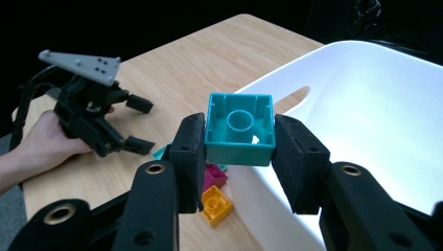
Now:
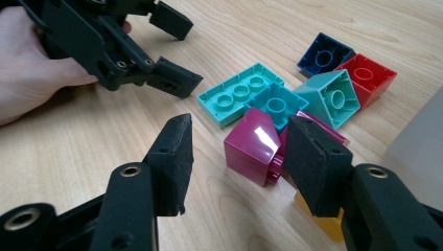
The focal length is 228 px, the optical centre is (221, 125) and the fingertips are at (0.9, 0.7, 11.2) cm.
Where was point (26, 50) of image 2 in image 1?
[55, 135]
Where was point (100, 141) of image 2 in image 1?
[96, 183]
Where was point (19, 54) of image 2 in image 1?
[52, 138]
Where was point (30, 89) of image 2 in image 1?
[57, 156]
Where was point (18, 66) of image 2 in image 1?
[51, 144]
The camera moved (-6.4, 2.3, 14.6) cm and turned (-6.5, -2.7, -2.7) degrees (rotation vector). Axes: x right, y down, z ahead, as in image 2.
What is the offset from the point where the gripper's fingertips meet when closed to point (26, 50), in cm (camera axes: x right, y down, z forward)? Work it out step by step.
Same point in image 1: (55, 135)
Lens distortion: small
Without the rotation = (55, 135) rotated by (6.5, 2.7, 2.7) degrees = (71, 102)
Disparity in y = 102 - 50 = 52 px
Pixels from centre = 102 - 125 = -23 px
Depth = (focal length · move down - pixels from centre · move ahead) / disparity = (228 · 2.3 - (-23) · 14.6) / 52 = (524.4 - (-335.8)) / 52 = 860.2 / 52 = 16.5 cm
Right of the camera = (x - centre x) · depth / focal length = (26 - 221) · 16.5 / 228 = -14.1 cm
Down from the camera = (y - centre y) · depth / focal length = (50 - 125) · 16.5 / 228 = -5.4 cm
Offset = (right, down, depth) - fingertips = (-14.1, -5.4, 16.5) - (0.9, 0.7, 11.2) = (-15.0, -6.1, 5.3) cm
Between the fingers? no
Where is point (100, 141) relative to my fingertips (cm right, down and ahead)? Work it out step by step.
Same point in image 1: (96, 183)
Lens distortion: small, but there's too little parallax to triangulate reliably
Depth ≈ 17.7 cm
Right of the camera = (x - centre x) · depth / focal length = (100 - 221) · 17.7 / 228 = -9.4 cm
Down from the camera = (y - centre y) · depth / focal length = (141 - 125) · 17.7 / 228 = 1.2 cm
Offset = (right, down, depth) - fingertips = (-9.4, 1.2, 17.7) - (0.9, 0.7, 11.2) = (-10.3, 0.5, 6.5) cm
Between the fingers? no
